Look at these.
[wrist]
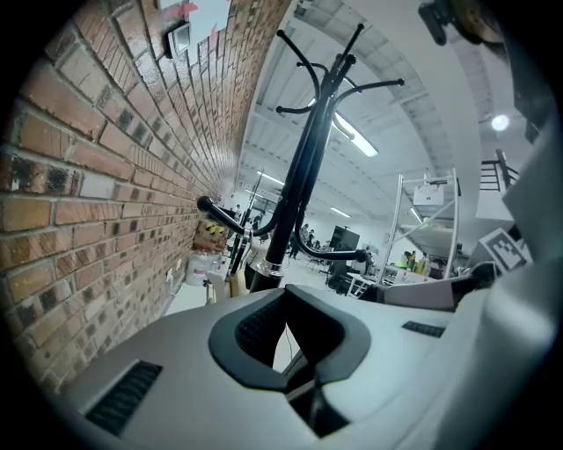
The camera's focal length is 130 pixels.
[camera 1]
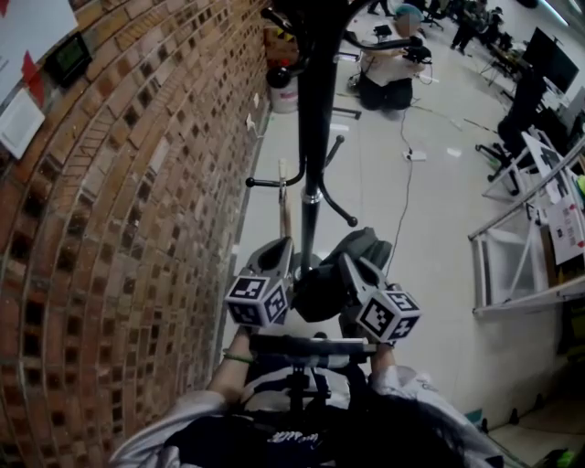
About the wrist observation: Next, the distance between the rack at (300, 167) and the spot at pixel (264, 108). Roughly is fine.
2.5 meters
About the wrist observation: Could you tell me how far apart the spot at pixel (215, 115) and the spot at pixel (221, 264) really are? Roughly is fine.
1.7 meters
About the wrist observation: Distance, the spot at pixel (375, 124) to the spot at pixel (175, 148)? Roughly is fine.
2.3 meters
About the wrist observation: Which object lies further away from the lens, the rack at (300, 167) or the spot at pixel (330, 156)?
the spot at pixel (330, 156)
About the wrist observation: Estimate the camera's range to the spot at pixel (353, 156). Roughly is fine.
2.3 meters
